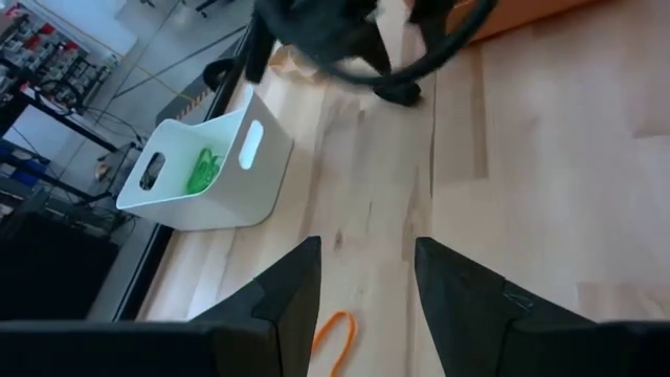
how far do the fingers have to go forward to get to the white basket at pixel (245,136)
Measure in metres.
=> 0.247
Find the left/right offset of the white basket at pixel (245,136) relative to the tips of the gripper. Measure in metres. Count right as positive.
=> -0.105
